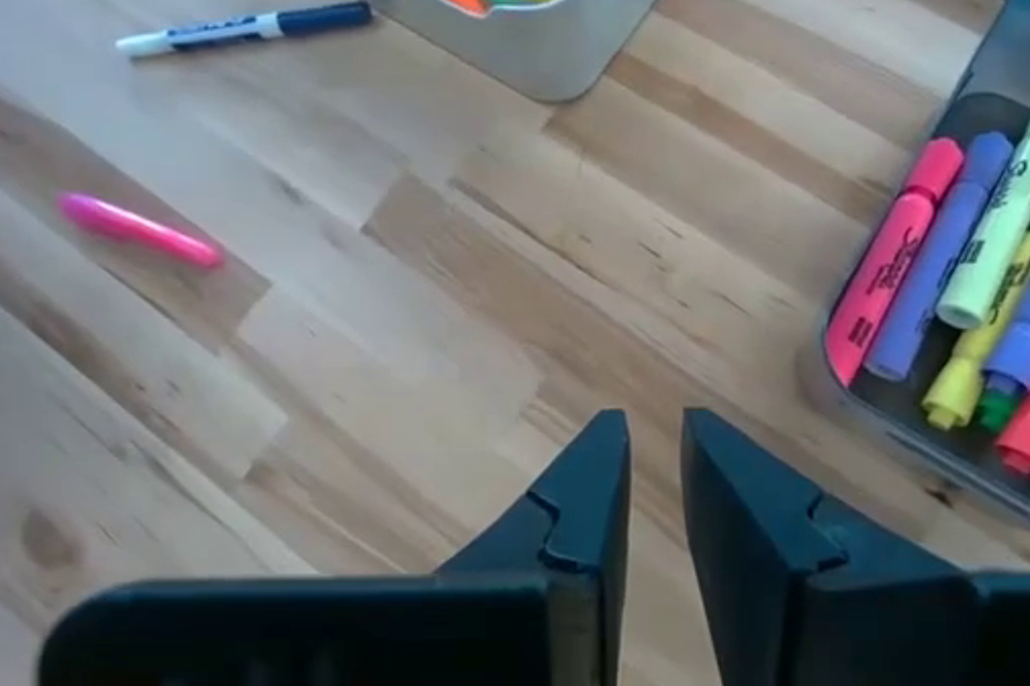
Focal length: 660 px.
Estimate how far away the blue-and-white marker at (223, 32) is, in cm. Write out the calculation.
Real size ~ 13.7 cm
Edge pixels: (117, 46), (370, 13)
Size in the image = sqrt((370 - 117)**2 + (46 - 13)**2) = 255 px
Distance = focal length * real size / size in the image = 660 * 13.7 / 255 = 35.5 cm
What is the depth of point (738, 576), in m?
0.074
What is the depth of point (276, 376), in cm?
30.7
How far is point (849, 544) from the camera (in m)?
0.062
